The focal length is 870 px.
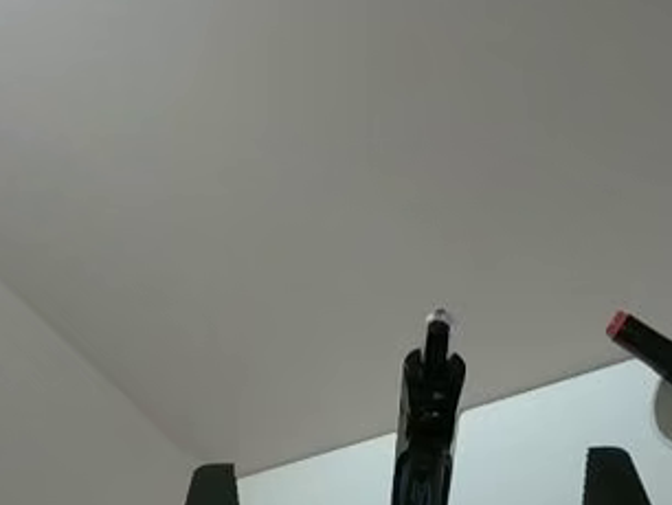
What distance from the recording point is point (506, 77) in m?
0.533

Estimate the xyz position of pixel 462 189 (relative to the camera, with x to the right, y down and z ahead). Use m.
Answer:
(0.089, -0.044, 0.605)

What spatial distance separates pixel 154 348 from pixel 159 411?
0.123 metres

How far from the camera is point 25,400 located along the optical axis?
36.95 inches

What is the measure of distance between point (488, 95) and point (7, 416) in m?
0.636

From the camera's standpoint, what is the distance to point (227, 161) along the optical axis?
27.13 inches

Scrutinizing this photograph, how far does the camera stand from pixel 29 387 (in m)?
0.946

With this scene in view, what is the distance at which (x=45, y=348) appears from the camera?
0.973 meters

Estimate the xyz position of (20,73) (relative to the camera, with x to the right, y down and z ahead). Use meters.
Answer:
(-0.262, -0.150, 0.734)

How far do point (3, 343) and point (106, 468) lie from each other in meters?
0.175

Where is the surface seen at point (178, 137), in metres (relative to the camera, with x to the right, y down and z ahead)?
(-0.124, -0.092, 0.695)

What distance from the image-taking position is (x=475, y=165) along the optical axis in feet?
1.922

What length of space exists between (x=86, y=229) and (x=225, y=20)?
320mm

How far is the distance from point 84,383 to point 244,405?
0.645 ft

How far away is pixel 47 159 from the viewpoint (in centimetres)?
79.6

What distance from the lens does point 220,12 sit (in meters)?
0.598

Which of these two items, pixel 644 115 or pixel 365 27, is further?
pixel 365 27

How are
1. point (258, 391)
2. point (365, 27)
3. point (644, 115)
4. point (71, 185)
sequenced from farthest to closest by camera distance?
1. point (258, 391)
2. point (71, 185)
3. point (365, 27)
4. point (644, 115)

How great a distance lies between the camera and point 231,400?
929mm

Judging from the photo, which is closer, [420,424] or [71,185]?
[420,424]

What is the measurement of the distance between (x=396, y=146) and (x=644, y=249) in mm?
183

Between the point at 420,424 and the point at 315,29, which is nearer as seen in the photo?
the point at 420,424

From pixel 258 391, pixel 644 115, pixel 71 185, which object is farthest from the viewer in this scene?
pixel 258 391
